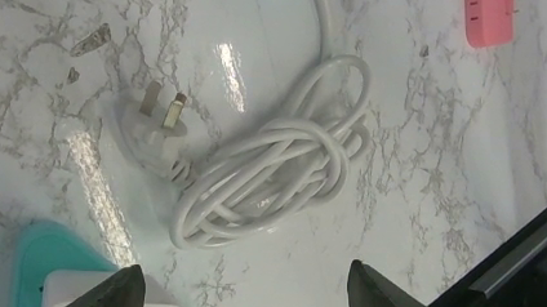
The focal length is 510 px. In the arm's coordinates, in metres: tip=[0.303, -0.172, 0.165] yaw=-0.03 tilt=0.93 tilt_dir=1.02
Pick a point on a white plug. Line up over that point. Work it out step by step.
White plug: pixel (155, 133)
Where the gripper would land: (88, 221)
Offset right in the picture ≈ 0.027 m
Offset up in the picture ≈ 0.048 m
Picture right, in the arm's axes = (cos(yaw), sin(yaw)) = (cos(-0.03), sin(-0.03)) = (1.000, -0.030)
Picture up, in the arm's axes = (-sin(yaw), cos(yaw)) = (0.030, 1.000)
Move = offset right · picture right + offset up · picture up = 0.027 · (1.000, -0.030) + 0.048 · (0.030, 1.000) = (0.028, 0.047) m
New position = tip + move = (0.303, -0.172) + (0.028, 0.047) = (0.331, -0.125) m
Length of the move = √(0.028² + 0.047²) = 0.055 m
Lined up to begin with (within 0.02 m)? 0.055 ≥ 0.02, so no
